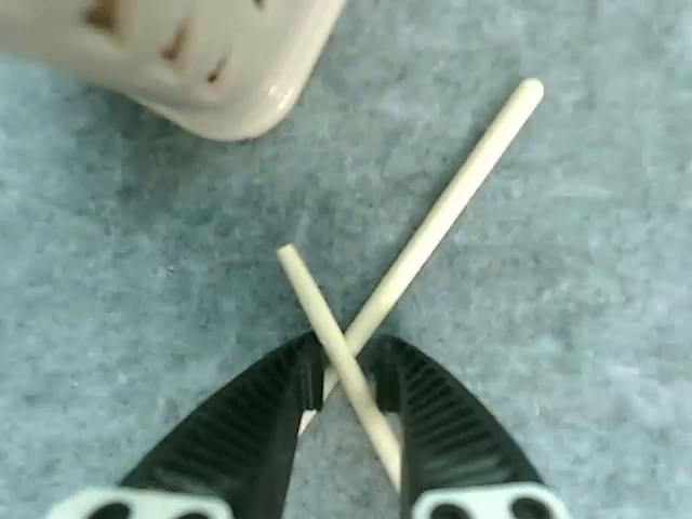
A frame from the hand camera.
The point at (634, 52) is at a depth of 12.7 cm.
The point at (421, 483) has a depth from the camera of 8.2 cm.
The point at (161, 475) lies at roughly 8.4 cm from the camera.
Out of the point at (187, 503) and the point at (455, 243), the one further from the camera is the point at (455, 243).
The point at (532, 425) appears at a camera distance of 14.3 cm.
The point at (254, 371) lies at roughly 11.2 cm from the camera.
